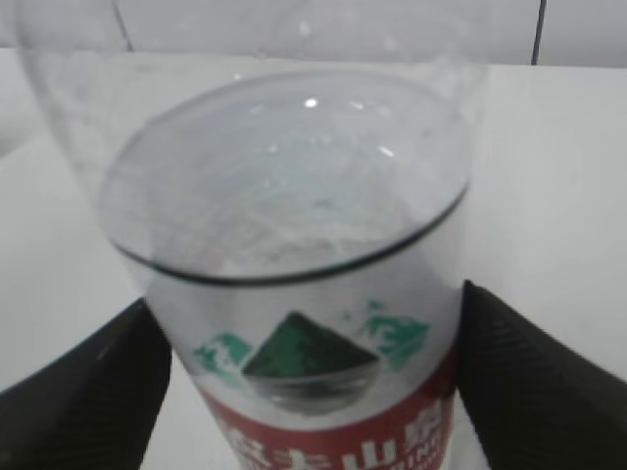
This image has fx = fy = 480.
Is the camera closer to the point at (143, 25) than to the point at (522, 337)?
1: No
2: Yes
1
Is the camera closer to the point at (532, 373) than to the point at (603, 157)?
1: No
2: Yes
2
Is the camera closer to the point at (230, 43) than to the point at (515, 114)?
1: No
2: Yes
1
From where this photo was taken, how far away is the point at (173, 451)?
1: 36.2 centimeters
2: 9.1 centimeters
3: 18.2 centimeters
3
Distance of the point at (230, 43) relative to the point at (173, 451)?
1: 38.1 centimeters
2: 22.5 centimeters
1
